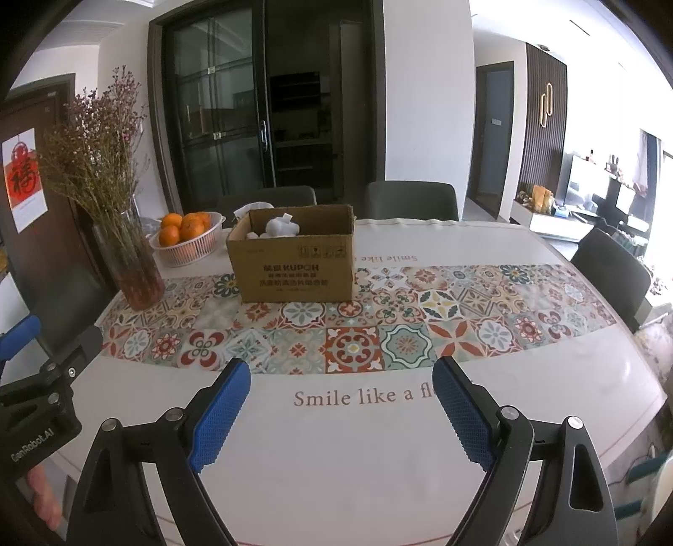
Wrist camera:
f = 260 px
I need to know: is the surface at (237, 482) over 50 cm from the camera? (yes/no)
No.
I need to know: is the surface at (532, 229) over 500 cm from the camera? (yes/no)
No.
I need to know: is the surface at (298, 372) over 70 cm from the camera? (yes/no)
No.
I need to know: is the surface at (235, 386) over 20 cm from the camera? (yes/no)
No.
I need to know: is the surface at (279, 125) over 200 cm from the camera? (yes/no)
Yes.
I need to know: is the surface at (343, 306) over 38 cm from the camera? (yes/no)
Yes.
How long would a straight line from the surface at (237, 482) to the surface at (142, 154) be? (in cm)
Close to 205.8 cm.
